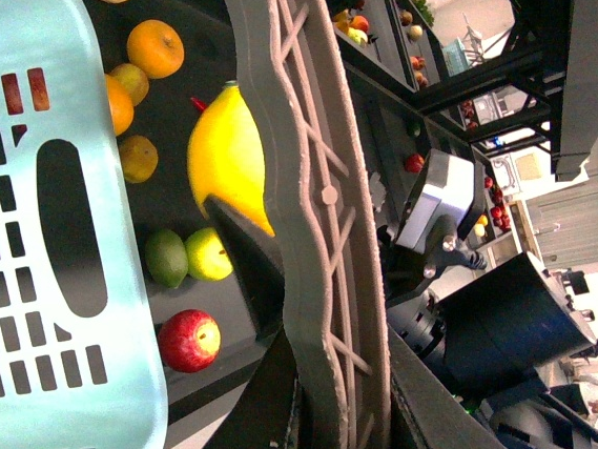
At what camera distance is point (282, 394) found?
0.214 ft

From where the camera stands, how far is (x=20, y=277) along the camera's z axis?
0.260m

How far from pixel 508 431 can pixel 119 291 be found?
0.222 metres

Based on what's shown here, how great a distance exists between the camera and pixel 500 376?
20.6 centimetres

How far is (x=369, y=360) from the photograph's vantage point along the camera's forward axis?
0.072 metres

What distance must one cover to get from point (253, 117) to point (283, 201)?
1.6cm

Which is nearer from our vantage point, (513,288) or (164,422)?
(513,288)

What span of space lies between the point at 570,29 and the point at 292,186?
562 millimetres

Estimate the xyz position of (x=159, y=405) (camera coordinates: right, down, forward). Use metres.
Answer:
(-0.087, 0.112, 0.255)

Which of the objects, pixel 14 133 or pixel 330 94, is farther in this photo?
pixel 14 133

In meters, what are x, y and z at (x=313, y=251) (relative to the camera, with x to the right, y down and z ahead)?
(0.002, 0.004, 0.065)

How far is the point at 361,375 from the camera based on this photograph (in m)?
0.072

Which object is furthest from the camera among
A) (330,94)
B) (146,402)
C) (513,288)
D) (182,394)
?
(182,394)

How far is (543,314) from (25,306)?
0.290 meters

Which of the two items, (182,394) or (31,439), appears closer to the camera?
(31,439)

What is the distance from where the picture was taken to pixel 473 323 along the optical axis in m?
0.210

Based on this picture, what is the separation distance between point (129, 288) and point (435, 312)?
174 mm

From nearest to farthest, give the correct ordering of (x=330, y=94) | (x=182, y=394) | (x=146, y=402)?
(x=330, y=94) < (x=146, y=402) < (x=182, y=394)

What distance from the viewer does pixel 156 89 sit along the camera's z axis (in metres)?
0.650

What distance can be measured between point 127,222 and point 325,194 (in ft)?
0.664

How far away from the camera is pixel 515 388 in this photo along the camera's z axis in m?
0.204

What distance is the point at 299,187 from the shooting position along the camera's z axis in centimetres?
6.5

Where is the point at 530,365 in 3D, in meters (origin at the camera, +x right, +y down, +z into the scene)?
(0.111, 0.068, 0.201)
